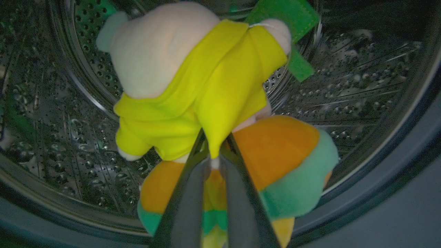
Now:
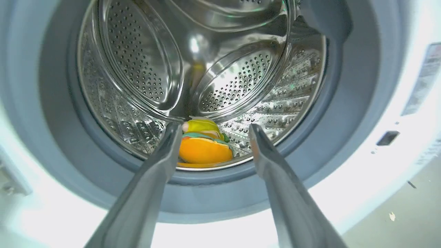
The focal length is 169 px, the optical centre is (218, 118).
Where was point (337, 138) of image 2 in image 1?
out of view
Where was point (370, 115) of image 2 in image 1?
out of view
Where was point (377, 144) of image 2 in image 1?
out of view
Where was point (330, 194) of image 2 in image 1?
out of view
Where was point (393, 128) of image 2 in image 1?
out of view
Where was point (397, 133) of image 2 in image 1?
out of view
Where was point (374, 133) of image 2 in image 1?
out of view
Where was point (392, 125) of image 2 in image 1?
out of view
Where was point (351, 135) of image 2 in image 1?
out of view
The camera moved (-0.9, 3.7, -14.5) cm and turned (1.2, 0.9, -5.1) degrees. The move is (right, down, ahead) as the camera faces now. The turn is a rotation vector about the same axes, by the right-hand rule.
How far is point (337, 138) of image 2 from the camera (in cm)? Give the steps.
Same point in image 1: out of view, so can't triangulate
Depth: about 21.6 cm
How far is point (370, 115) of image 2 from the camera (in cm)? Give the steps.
Same point in image 1: out of view, so can't triangulate
Depth: about 17.9 cm
